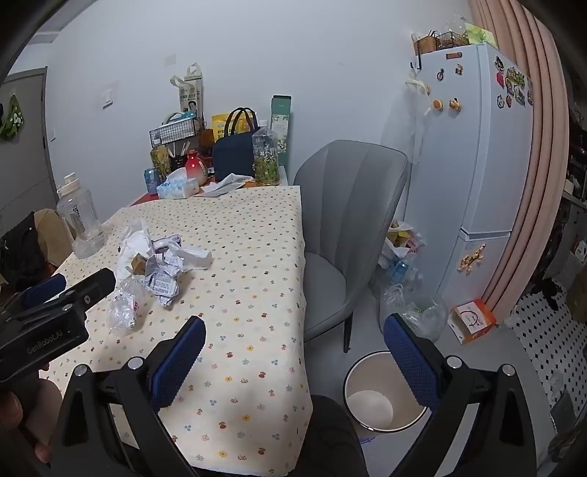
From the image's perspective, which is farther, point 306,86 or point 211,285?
point 306,86

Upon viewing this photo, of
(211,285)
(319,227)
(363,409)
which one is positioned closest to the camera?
(211,285)

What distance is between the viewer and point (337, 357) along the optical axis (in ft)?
3.199

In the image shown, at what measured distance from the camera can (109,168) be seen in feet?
3.308

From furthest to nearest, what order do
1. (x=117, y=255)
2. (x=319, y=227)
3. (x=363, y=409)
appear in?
(x=319, y=227) > (x=363, y=409) > (x=117, y=255)

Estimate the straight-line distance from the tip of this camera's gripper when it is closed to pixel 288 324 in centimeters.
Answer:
16.0

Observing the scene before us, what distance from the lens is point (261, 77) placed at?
0.859 m

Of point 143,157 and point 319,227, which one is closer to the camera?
point 319,227

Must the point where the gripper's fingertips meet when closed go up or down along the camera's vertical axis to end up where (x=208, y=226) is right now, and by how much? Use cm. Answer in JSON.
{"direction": "up", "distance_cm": 9.5}

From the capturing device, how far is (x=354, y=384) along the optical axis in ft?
1.966

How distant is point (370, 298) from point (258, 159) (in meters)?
1.007

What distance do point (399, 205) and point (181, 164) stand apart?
4.023 feet

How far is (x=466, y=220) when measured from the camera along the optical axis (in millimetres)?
752

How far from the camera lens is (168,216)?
585 mm

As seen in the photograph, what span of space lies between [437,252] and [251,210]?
3.098 feet

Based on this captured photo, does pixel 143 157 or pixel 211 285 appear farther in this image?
pixel 143 157

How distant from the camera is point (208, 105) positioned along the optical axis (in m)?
0.912

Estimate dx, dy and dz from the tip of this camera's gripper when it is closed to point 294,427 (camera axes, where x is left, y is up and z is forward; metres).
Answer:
(0.000, -0.142, 0.048)

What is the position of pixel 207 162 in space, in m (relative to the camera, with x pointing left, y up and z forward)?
(0.403, 0.416, 0.945)

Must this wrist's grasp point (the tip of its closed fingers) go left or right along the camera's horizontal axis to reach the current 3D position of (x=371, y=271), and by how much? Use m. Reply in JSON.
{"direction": "right", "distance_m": 0.221}

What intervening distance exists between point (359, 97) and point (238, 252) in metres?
1.048

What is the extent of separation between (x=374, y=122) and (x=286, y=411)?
4.117 feet

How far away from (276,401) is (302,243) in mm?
340

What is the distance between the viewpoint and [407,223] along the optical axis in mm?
1253

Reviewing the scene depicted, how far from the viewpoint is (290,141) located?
1054mm

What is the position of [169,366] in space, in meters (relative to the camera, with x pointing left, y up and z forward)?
(0.046, -0.042, 0.066)

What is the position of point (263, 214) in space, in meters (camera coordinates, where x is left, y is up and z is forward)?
(0.074, 0.091, 0.551)
